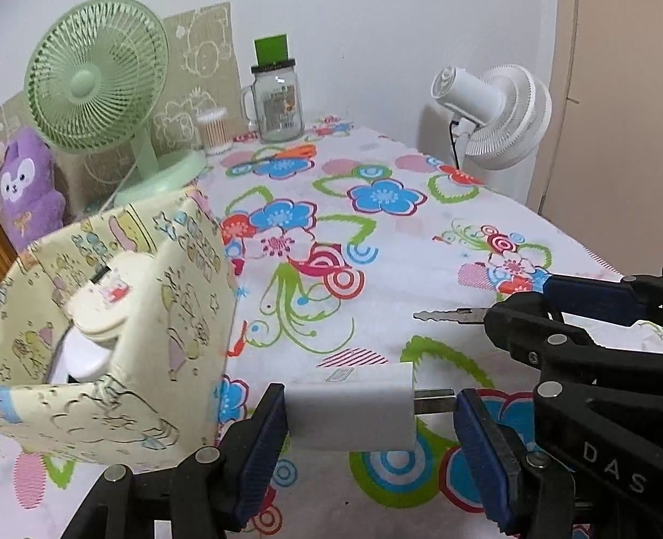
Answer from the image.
Comparing the spot at (228, 274) and the spot at (526, 469), the more distant object is the spot at (228, 274).
The depth of the spot at (569, 91) is 818 mm.
Along the camera's viewing axis, the spot at (275, 357) is 214 mm out.
